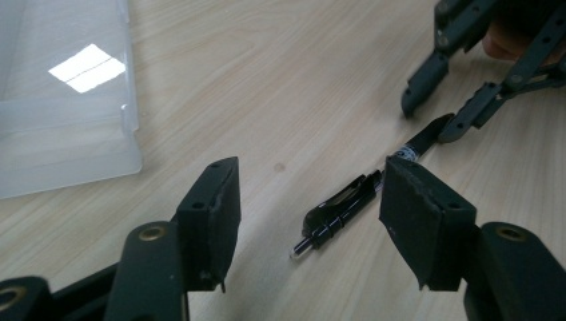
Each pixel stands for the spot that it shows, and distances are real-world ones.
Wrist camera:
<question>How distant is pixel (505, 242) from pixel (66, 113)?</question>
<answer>approx 0.205 m</answer>
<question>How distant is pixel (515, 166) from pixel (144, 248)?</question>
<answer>approx 0.223 m</answer>
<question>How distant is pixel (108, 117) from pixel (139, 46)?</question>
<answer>approx 0.068 m</answer>
